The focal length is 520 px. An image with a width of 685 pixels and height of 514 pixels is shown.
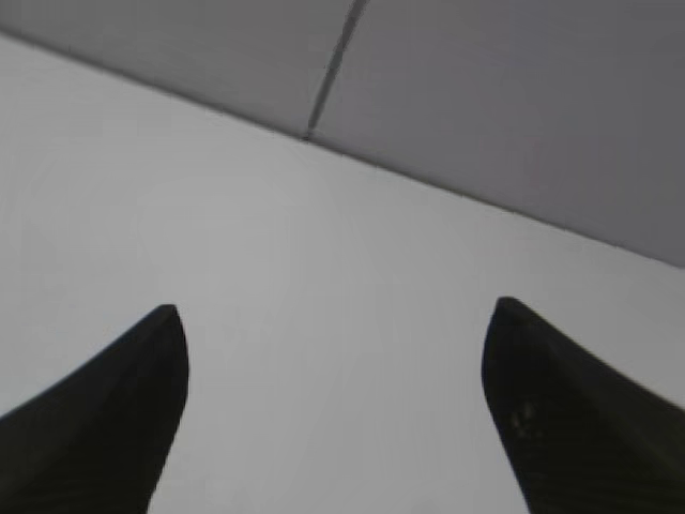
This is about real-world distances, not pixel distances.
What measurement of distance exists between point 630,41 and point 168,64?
1.039ft

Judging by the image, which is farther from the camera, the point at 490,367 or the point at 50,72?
the point at 50,72

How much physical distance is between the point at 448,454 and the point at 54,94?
334mm

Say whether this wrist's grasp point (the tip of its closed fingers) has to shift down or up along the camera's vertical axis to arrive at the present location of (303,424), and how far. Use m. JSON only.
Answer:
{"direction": "down", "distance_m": 0.064}

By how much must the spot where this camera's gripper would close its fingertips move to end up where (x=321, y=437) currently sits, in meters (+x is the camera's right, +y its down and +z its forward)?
(-0.010, 0.070, 0.130)

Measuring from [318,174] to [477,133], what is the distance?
0.126 meters

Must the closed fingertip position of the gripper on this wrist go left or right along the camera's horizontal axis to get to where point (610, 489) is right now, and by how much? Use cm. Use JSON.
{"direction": "right", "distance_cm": 3.9}

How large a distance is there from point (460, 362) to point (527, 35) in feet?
0.689

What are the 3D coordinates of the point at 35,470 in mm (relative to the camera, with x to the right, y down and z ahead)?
(-36, 27, 62)

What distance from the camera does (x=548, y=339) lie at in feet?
0.328

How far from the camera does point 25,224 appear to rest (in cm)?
28.0

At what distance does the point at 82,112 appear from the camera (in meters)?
0.355

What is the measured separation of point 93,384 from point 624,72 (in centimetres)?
37.1

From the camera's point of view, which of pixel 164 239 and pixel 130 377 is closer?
pixel 130 377

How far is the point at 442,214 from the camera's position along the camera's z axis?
1.360 feet

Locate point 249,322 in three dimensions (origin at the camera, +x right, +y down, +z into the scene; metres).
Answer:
(-0.051, 0.046, 0.285)

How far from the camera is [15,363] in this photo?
22.7 cm

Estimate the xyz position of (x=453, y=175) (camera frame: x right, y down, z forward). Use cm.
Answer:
(9.0, -5.2, 43.4)

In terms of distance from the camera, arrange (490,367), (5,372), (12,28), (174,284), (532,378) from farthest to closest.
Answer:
(12,28)
(174,284)
(5,372)
(490,367)
(532,378)

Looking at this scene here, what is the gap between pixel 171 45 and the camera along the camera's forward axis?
15.03 inches

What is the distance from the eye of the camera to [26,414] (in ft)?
0.248

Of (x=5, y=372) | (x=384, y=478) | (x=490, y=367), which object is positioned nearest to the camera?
(x=490, y=367)

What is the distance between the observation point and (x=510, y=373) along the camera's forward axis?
0.358 ft

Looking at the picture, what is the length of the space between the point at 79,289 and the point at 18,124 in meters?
0.131

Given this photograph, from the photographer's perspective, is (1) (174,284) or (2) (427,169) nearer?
(1) (174,284)

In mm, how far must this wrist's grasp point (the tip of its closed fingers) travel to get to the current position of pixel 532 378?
42

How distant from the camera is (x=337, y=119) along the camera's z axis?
0.408 m
